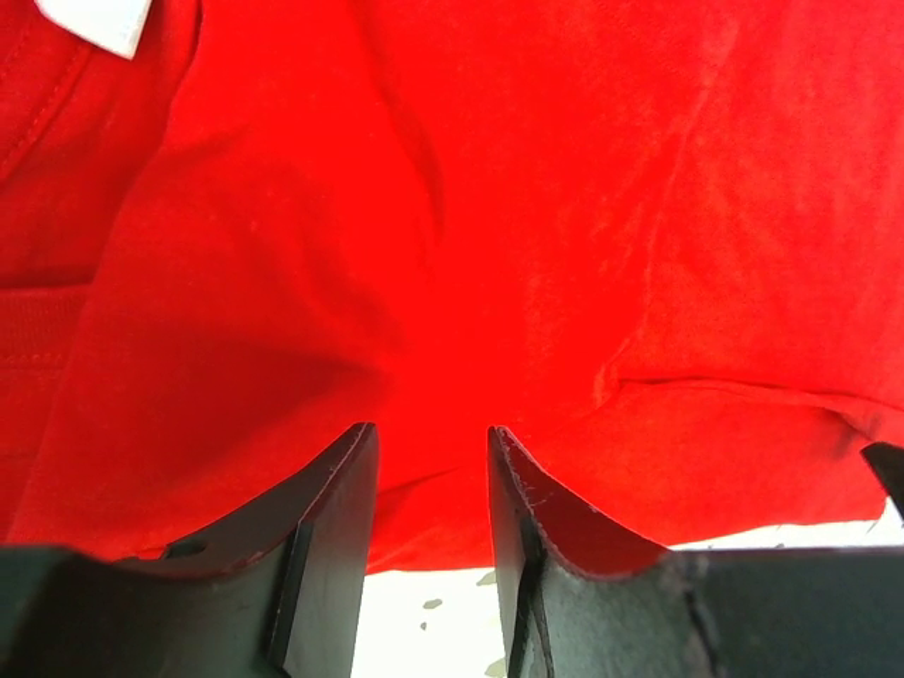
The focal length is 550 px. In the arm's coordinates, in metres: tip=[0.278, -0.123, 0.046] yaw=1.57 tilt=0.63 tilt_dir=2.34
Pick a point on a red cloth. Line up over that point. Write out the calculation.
Red cloth: pixel (595, 226)
Where the gripper would land: (382, 378)
Offset right in the image ≈ 0.082 m
Offset up in the image ≈ 0.041 m
Image right, in the arm's axes = (cos(yaw), sin(yaw)) = (cos(1.57), sin(1.57)) = (0.001, 1.000)
Image up, in the arm's axes = (-sin(yaw), cos(yaw)) = (-1.000, 0.001)
Move = offset right · image right + offset up · image up = 0.082 · (0.001, 1.000) + 0.041 · (-1.000, 0.001) = (-0.041, 0.082) m
New position = tip + move = (0.278, -0.123) + (-0.041, 0.082) = (0.237, -0.041) m
Length of the move = √((-0.041)² + 0.082²) = 0.092 m
Lined up to begin with (within 0.02 m)? 0.092 ≥ 0.02, so no
